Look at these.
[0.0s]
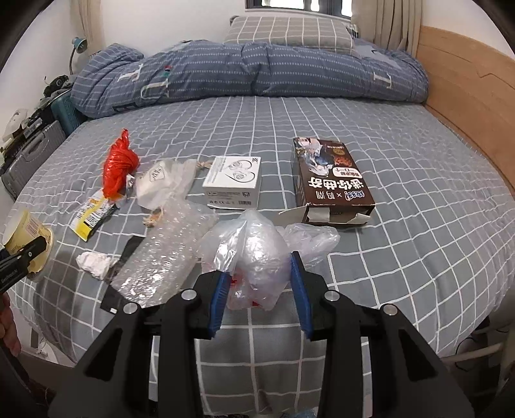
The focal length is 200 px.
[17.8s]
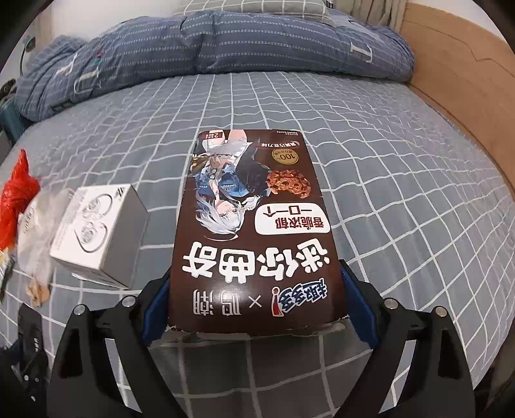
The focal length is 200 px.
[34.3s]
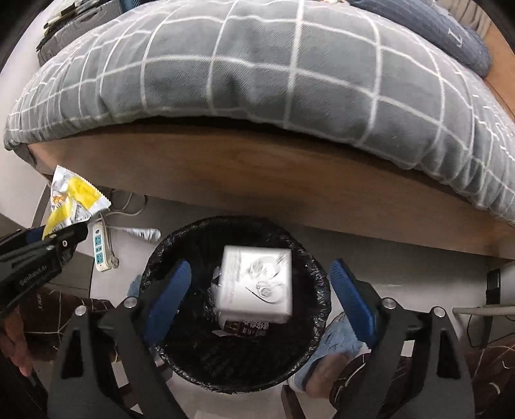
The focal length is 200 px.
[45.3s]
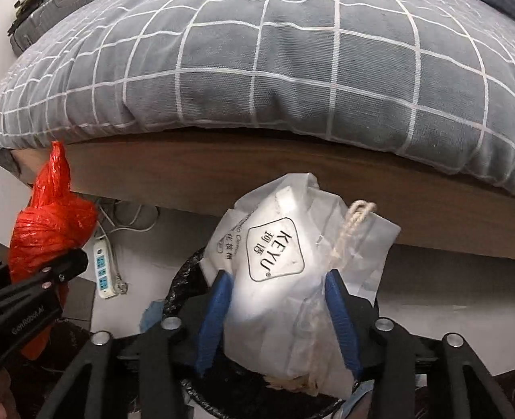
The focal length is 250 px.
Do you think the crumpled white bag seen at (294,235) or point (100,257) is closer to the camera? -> the crumpled white bag seen at (294,235)
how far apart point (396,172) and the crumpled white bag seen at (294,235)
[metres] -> 0.123 m
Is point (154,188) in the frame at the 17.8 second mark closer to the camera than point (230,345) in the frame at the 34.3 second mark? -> yes
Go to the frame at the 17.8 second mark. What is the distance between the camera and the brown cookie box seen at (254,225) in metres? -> 0.106 m
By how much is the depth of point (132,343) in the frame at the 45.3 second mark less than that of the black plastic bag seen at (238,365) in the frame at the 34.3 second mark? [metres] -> 0.202 m
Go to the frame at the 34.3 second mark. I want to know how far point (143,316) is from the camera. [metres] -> 0.063 m
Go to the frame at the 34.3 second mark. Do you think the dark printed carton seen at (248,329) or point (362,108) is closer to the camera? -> point (362,108)
